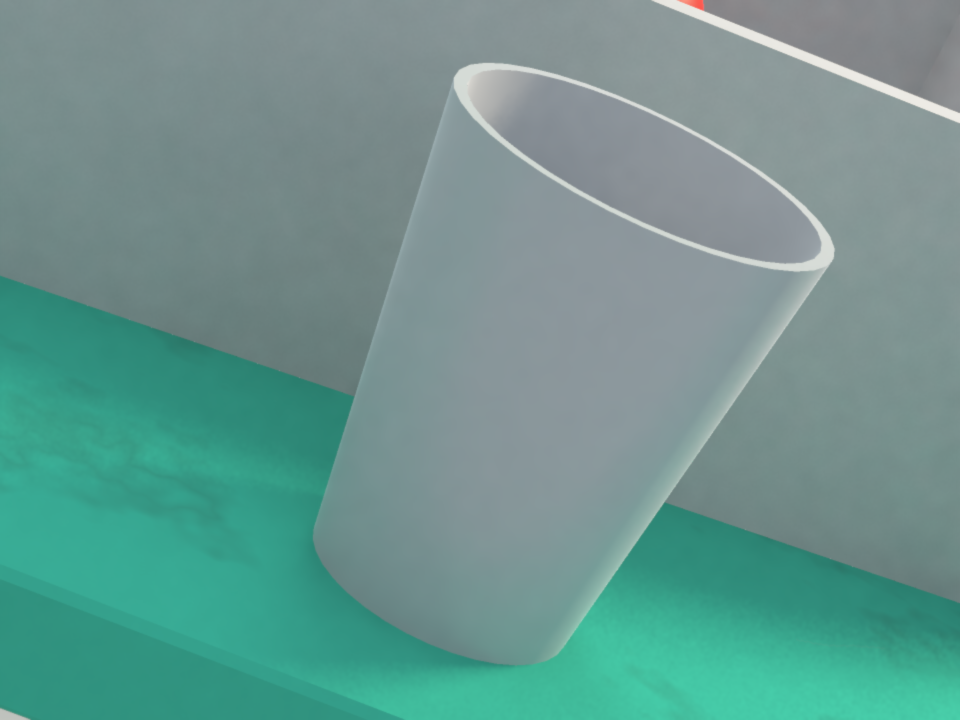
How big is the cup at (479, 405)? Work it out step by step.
True size ≈ 12.8 cm
Opposite edges: (350, 594), (675, 122)
Size in pixels = √((675 − 350)² + (594 − 122)²) = 573 px
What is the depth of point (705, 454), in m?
0.72
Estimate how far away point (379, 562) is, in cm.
59.2
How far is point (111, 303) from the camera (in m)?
0.68
